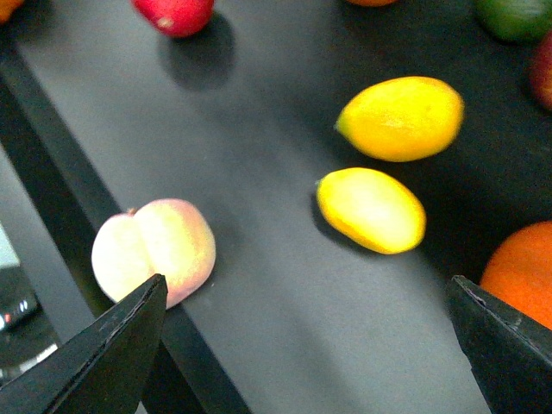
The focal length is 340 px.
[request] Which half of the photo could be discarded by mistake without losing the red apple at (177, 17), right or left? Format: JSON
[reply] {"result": "right"}
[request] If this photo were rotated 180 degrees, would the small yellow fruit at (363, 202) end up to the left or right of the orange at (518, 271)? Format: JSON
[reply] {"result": "right"}
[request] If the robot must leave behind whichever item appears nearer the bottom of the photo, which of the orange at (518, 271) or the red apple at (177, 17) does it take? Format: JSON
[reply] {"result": "the red apple"}
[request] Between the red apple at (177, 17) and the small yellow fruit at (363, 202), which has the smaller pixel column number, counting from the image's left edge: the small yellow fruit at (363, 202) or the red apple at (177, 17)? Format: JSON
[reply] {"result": "the red apple"}
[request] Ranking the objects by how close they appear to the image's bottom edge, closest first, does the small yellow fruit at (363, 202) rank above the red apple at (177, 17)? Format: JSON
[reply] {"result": "yes"}
